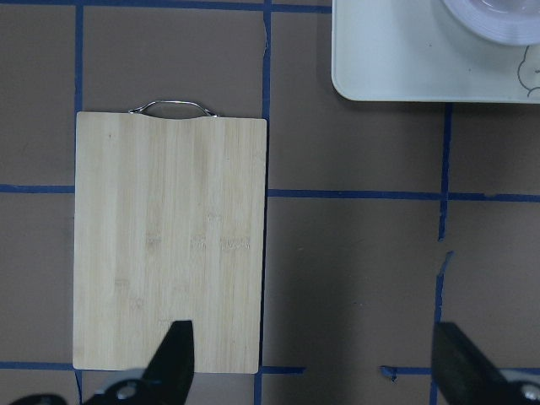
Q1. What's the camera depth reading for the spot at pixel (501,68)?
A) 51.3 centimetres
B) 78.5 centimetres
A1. A)

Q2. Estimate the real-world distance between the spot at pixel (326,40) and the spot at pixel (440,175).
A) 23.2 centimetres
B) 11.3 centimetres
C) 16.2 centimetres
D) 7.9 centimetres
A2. A)

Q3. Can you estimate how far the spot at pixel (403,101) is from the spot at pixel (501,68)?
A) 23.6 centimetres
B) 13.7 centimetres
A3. B)

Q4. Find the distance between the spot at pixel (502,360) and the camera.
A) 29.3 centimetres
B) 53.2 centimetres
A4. B)

